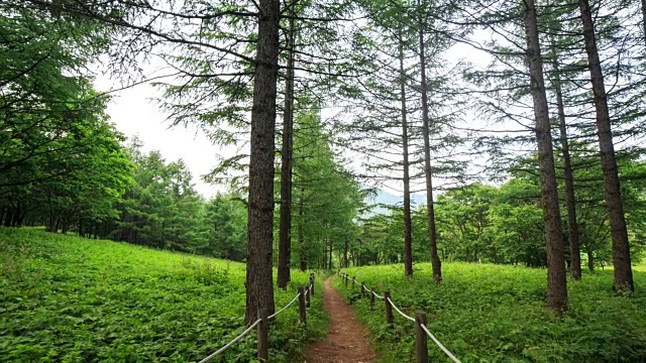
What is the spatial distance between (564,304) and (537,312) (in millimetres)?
616

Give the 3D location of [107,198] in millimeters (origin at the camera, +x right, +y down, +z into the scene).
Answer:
(-16256, 1256, 23578)

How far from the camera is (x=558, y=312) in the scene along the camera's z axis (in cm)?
699

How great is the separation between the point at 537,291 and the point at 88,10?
1312 centimetres

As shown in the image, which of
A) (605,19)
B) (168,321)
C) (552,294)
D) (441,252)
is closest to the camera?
(168,321)

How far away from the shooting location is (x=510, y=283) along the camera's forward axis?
11797 mm

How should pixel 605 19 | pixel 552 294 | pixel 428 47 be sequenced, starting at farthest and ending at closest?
pixel 428 47
pixel 605 19
pixel 552 294

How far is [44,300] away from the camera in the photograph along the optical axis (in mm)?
6691

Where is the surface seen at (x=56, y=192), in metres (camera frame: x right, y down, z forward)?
(-13.81, 0.55, 16.17)

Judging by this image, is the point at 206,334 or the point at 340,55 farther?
the point at 340,55

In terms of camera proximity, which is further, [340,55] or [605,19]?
[605,19]

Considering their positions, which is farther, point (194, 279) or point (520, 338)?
point (194, 279)

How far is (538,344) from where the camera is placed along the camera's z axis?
16.4 ft

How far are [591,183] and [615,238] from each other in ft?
24.2

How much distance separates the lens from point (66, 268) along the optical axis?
1142cm

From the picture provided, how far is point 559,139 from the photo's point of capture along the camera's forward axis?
12.2 metres

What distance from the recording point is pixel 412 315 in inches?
343

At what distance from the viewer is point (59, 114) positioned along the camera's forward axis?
924 centimetres

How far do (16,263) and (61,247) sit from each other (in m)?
8.51

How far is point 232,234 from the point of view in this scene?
50938 mm

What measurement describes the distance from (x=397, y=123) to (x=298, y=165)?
508 centimetres

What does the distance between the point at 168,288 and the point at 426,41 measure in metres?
11.0

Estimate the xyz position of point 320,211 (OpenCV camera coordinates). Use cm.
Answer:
(-14, 169, 1773)
